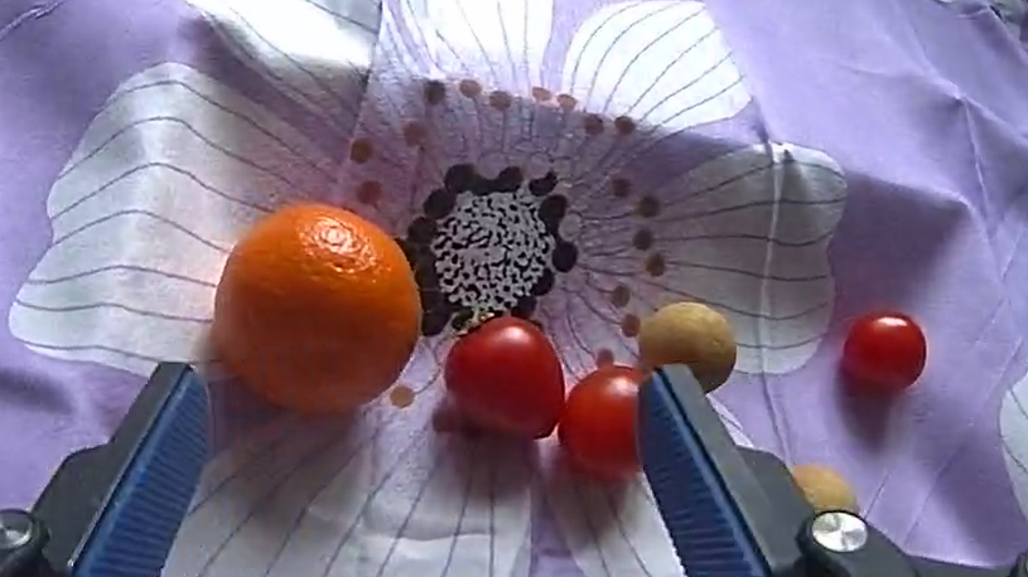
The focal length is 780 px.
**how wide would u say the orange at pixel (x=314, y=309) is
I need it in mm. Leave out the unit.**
43

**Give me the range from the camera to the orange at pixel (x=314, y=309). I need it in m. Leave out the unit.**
0.152

